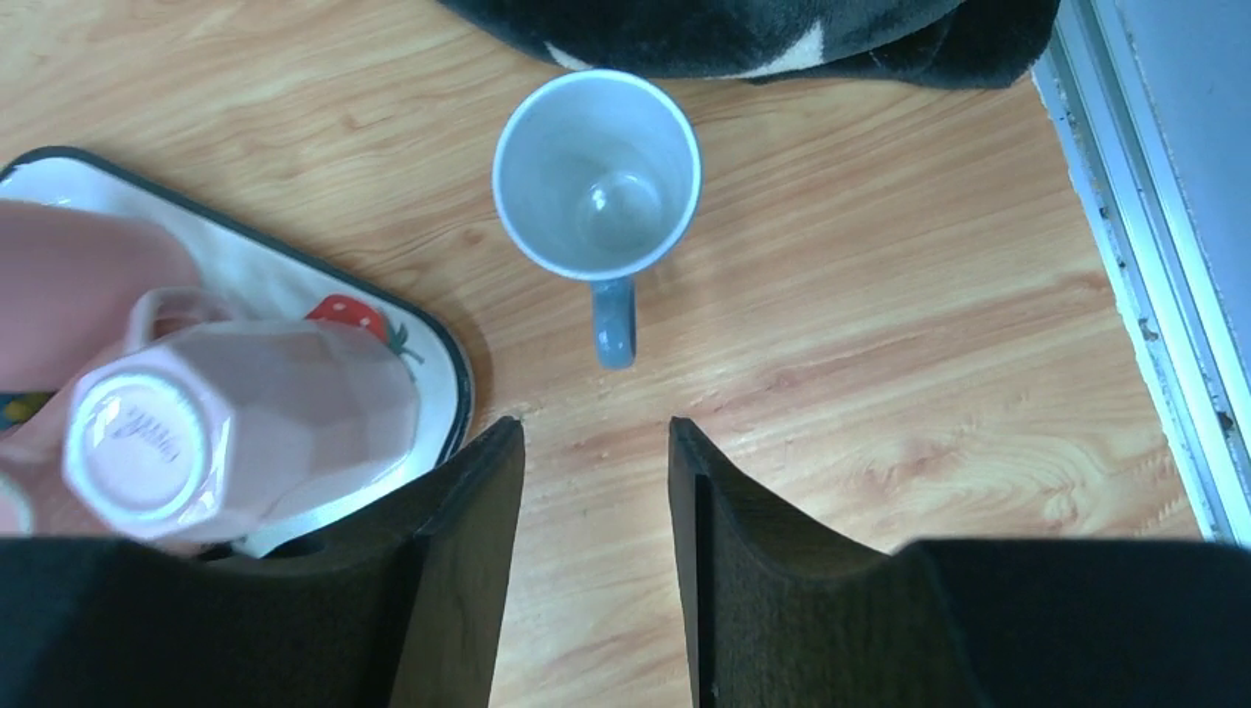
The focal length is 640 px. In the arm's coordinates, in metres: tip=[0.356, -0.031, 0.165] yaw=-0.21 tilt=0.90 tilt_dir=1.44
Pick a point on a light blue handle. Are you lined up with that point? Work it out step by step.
Light blue handle: pixel (614, 291)
Where the gripper would land, going straight down: (639, 401)
Gap right in the picture ≈ -0.004 m
Gap up in the picture ≈ 0.043 m
Picture right, in the arm's axes = (cos(yaw), sin(yaw)) = (cos(-0.21), sin(-0.21)) = (0.978, -0.208)
Picture up, in the arm's axes = (-sin(yaw), cos(yaw)) = (0.208, 0.978)
Move = gap right × picture right + gap up × picture up = -0.004 × (0.978, -0.208) + 0.043 × (0.208, 0.978) = (0.005, 0.043) m
Target = tip + move = (0.356, -0.031) + (0.005, 0.043) = (0.361, 0.012) m
Distance to move = √(0.005² + 0.043²) = 0.043 m
Lined up (within 0.02 m)? 0.043 ≥ 0.02, so no
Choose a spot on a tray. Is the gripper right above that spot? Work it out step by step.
Tray: pixel (254, 269)
Where the gripper would land, going straight down: (639, 401)
Gap right in the picture ≈ -0.187 m
Gap up in the picture ≈ 0.062 m
Picture right, in the arm's axes = (cos(yaw), sin(yaw)) = (cos(-0.21), sin(-0.21)) = (0.978, -0.208)
Picture up, in the arm's axes = (-sin(yaw), cos(yaw)) = (0.208, 0.978)
Move = gap right × picture right + gap up × picture up = -0.187 × (0.978, -0.208) + 0.062 × (0.208, 0.978) = (-0.170, 0.100) m
Target = tip + move = (0.356, -0.031) + (-0.170, 0.100) = (0.186, 0.069) m
Distance to move = √((-0.170)² + 0.100²) = 0.197 m
Lined up (within 0.02 m)? 0.197 ≥ 0.02, so no
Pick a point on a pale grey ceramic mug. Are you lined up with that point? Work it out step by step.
Pale grey ceramic mug: pixel (596, 176)
Where the gripper would land, going straight down: (639, 401)
Gap right in the picture ≈ -0.019 m
Gap up in the picture ≈ 0.101 m
Picture right, in the arm's axes = (cos(yaw), sin(yaw)) = (cos(-0.21), sin(-0.21)) = (0.978, -0.208)
Picture up, in the arm's axes = (-sin(yaw), cos(yaw)) = (0.208, 0.978)
Move = gap right × picture right + gap up × picture up = -0.019 × (0.978, -0.208) + 0.101 × (0.208, 0.978) = (0.002, 0.103) m
Target = tip + move = (0.356, -0.031) + (0.002, 0.103) = (0.358, 0.072) m
Distance to move = √(0.002² + 0.103²) = 0.103 m
Lined up (within 0.02 m)? 0.103 ≥ 0.02, so no
